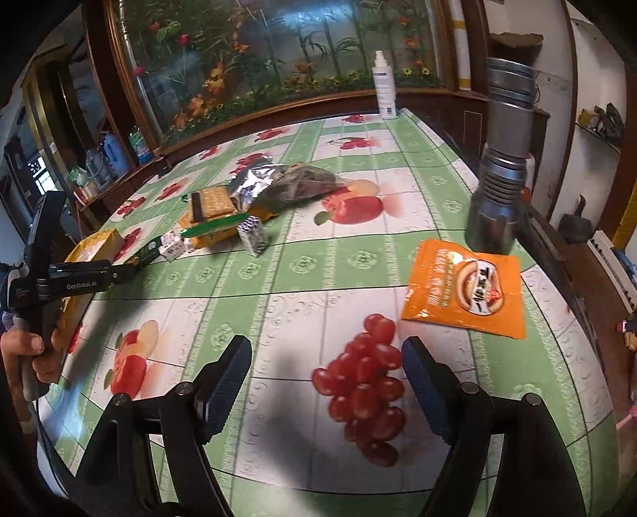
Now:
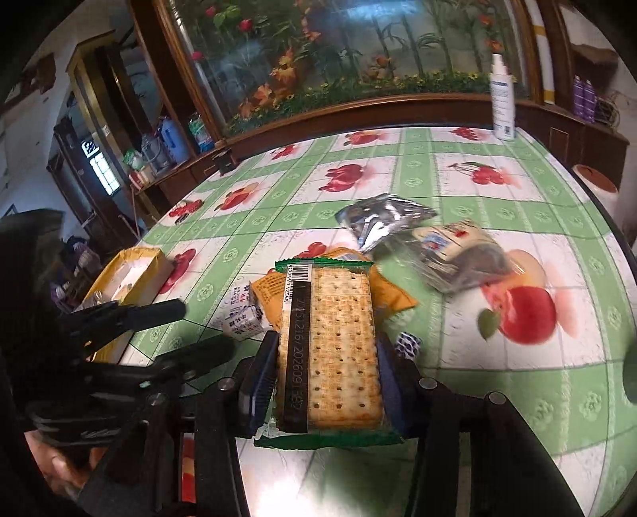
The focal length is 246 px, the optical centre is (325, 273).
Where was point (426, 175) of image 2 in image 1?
[307, 151]
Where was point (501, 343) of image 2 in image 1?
[330, 226]
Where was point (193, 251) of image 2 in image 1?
[139, 229]
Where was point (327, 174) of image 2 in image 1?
[237, 162]
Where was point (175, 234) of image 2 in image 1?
[124, 224]
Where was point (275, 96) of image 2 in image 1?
[207, 106]
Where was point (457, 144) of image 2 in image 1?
[341, 127]
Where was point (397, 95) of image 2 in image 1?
[315, 97]
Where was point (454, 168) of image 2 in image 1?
[330, 143]
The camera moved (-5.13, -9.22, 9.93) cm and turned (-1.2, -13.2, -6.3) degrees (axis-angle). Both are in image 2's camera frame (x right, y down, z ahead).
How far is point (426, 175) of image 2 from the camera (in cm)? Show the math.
Match in image 1: (307, 151)
Lens distortion: too large to triangulate
Depth by eye ≈ 28.5 cm
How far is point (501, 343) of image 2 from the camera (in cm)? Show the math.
Match in image 1: (330, 226)
Lens distortion: too large to triangulate
Depth by eye ≈ 12.4 cm
